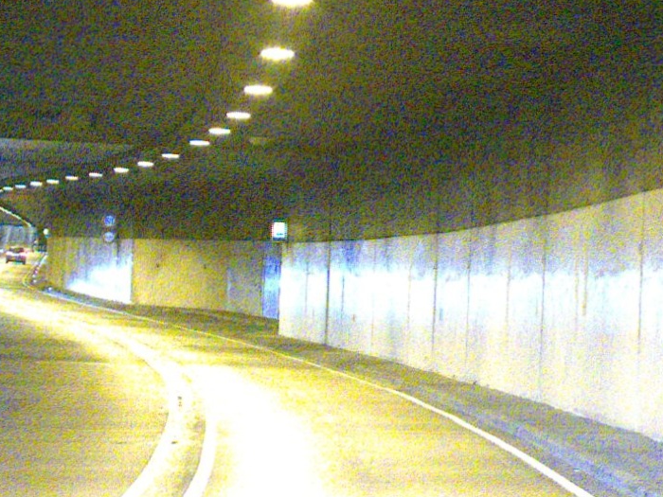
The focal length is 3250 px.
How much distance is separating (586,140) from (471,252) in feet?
56.4

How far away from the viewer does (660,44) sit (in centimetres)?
3654

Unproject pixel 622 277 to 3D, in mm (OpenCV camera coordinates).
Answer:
(3603, 361, 40078)

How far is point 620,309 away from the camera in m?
39.9

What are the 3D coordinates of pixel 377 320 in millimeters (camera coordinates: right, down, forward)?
(1065, 1676, 76073)

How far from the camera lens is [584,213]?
44.3m

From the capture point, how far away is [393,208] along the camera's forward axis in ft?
243

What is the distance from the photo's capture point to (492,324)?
56.3 m

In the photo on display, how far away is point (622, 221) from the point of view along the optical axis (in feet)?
130

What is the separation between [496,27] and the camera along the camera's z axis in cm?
4044

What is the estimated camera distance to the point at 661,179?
36284mm

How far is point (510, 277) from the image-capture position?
5339cm

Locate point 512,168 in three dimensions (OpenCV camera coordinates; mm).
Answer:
(3018, -1316, 54029)

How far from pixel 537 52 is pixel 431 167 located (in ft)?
73.5
